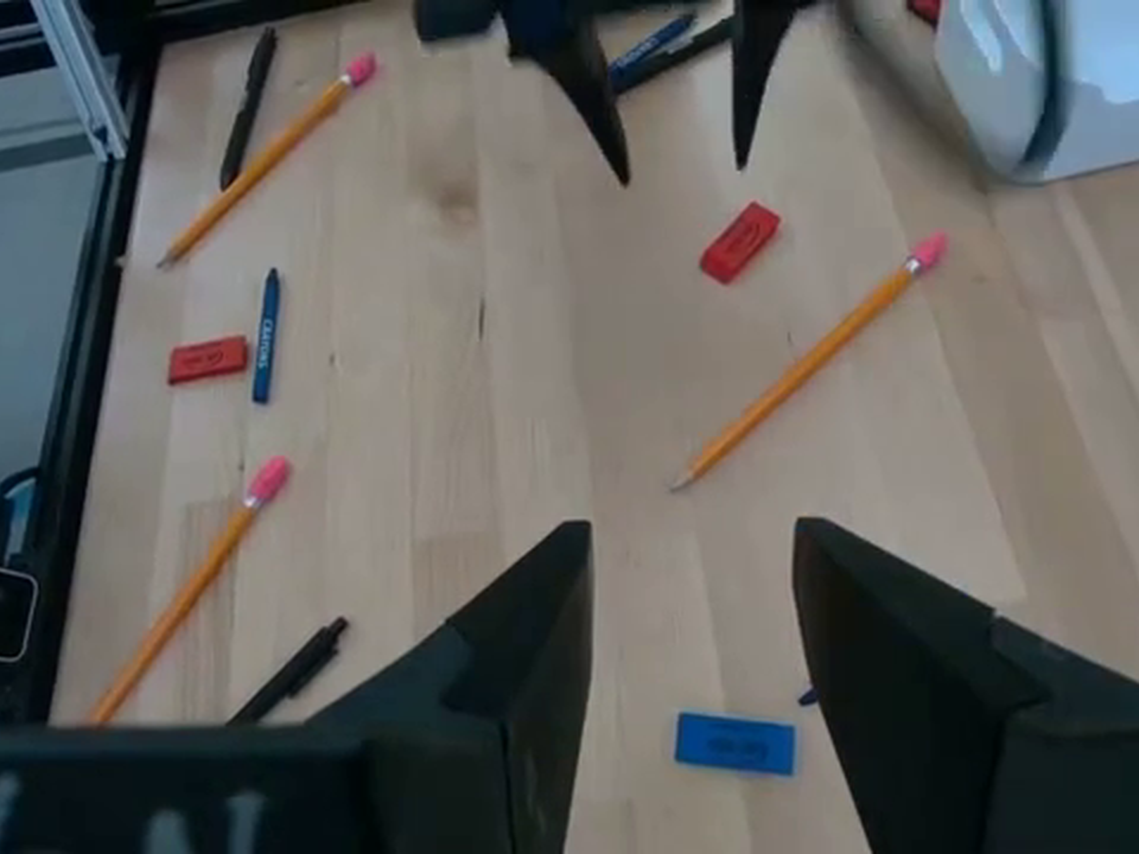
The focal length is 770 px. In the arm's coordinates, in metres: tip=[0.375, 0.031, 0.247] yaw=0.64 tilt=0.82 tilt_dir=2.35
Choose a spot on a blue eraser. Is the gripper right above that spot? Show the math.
Blue eraser: at (734, 741)
Going straight down, the gripper lands at: (737, 720)
Error right in the picture ≈ -0.002 m
Error up in the picture ≈ -0.009 m
Picture right, in the arm's axes = (cos(yaw), sin(yaw)) = (cos(0.64), sin(0.64)) = (0.802, 0.597)
Picture up, in the arm's axes = (-sin(yaw), cos(yaw)) = (-0.597, 0.802)
Move = error right × picture right + error up × picture up = -0.002 × (0.802, 0.597) + (-0.009) × (-0.597, 0.802) = (0.004, -0.008) m
New position = tip + move = (0.375, 0.031) + (0.004, -0.008) = (0.379, 0.023) m
Distance to move = √(0.004² + (-0.008)²) = 0.009 m
Lined up (within 0.02 m)? 0.009 < 0.02, so yes
